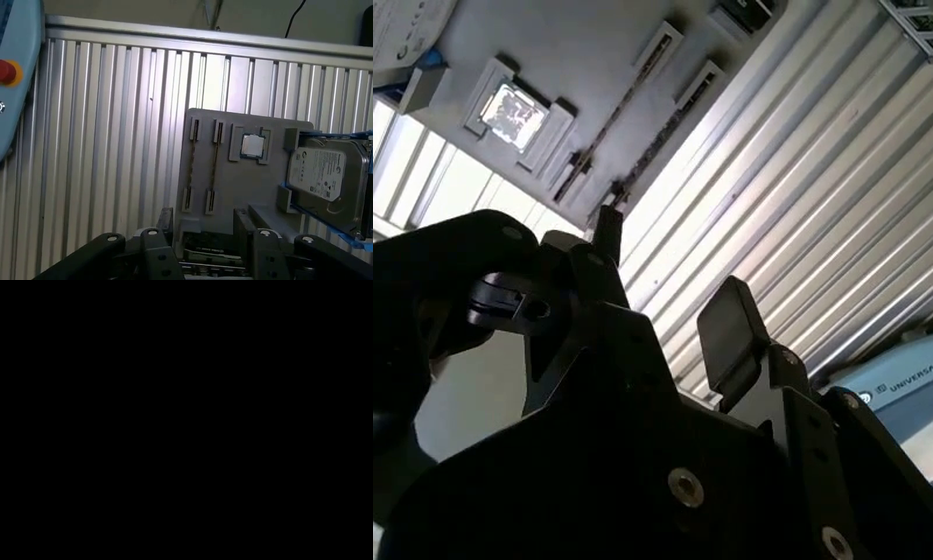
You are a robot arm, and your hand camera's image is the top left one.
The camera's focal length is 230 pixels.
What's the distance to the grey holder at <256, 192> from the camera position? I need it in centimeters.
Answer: Approx. 37.0 cm
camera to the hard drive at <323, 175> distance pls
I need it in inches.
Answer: Approx. 11.0 in
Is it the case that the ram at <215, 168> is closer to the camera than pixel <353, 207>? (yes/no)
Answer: No
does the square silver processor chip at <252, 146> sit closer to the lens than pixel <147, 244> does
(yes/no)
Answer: No
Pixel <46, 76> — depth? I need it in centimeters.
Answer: Approx. 36.2 cm
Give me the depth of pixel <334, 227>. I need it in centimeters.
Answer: Approx. 25.4 cm
